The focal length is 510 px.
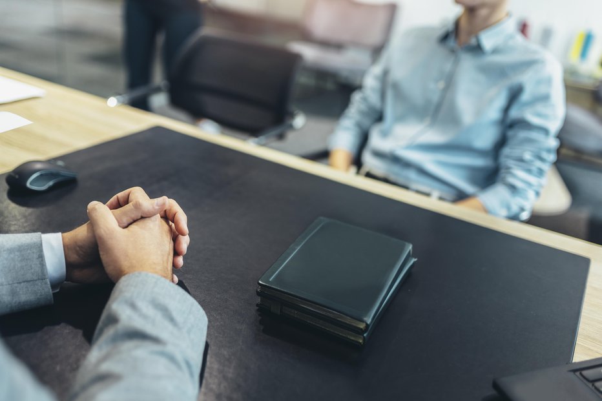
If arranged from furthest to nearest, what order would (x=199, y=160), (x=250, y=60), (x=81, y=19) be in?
1. (x=81, y=19)
2. (x=250, y=60)
3. (x=199, y=160)

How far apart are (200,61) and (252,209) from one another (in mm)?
1202

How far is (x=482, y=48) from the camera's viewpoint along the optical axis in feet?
5.02

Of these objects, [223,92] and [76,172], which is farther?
[223,92]

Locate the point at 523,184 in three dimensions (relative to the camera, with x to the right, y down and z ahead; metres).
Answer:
(0.62, -0.05, 1.42)

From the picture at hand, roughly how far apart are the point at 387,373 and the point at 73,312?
429mm

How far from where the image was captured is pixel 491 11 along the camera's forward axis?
1.53 metres

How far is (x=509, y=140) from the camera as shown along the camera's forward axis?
4.89ft

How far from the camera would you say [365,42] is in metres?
4.29

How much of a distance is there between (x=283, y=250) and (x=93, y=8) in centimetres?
385

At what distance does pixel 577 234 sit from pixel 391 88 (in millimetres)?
1603

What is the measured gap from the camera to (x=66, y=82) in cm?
404

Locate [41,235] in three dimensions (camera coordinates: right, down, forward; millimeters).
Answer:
(-379, 51, 739)

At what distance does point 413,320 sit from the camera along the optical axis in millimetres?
750

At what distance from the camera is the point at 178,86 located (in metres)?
2.06

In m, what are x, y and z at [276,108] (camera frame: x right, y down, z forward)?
(-0.09, -0.34, 1.88)

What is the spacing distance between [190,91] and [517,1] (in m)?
2.98

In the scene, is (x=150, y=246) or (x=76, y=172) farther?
(x=76, y=172)

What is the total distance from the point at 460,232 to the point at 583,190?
110 inches

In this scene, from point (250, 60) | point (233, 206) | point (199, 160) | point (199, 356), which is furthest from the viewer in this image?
point (250, 60)

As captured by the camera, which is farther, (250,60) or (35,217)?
(250,60)

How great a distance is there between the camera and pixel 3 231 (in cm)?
84

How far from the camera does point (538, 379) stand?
2.07ft
